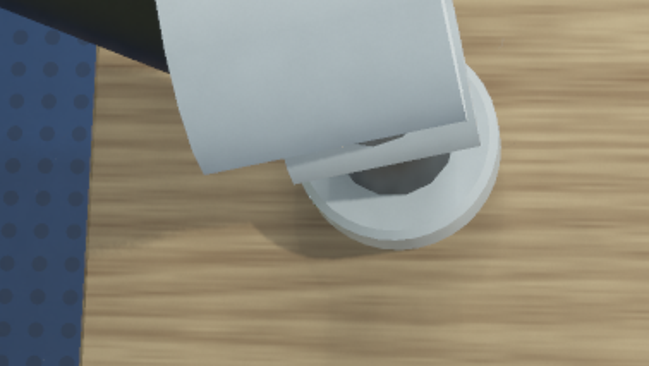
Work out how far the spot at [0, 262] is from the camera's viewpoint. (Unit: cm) 184.1 cm
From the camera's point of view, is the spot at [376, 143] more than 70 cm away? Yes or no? Yes
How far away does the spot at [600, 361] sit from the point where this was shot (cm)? 109.5 cm
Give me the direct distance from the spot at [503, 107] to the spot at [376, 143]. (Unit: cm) 19.5 cm
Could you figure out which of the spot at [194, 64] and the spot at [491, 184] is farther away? The spot at [491, 184]
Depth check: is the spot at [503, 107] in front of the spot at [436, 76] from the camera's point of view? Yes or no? No
